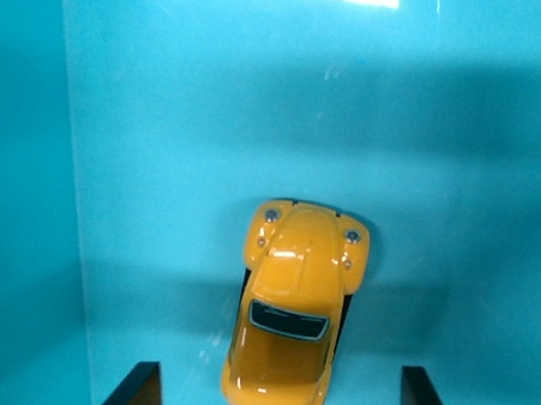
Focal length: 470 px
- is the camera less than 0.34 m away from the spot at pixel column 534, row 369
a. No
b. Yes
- b.
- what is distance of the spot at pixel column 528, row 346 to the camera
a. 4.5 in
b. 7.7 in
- b.
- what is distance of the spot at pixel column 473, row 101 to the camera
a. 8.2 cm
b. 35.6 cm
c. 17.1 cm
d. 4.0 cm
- c.
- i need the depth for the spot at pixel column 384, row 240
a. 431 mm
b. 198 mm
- b.
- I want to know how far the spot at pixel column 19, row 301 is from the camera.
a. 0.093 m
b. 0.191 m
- b.
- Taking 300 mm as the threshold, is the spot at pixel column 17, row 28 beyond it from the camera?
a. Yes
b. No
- b.
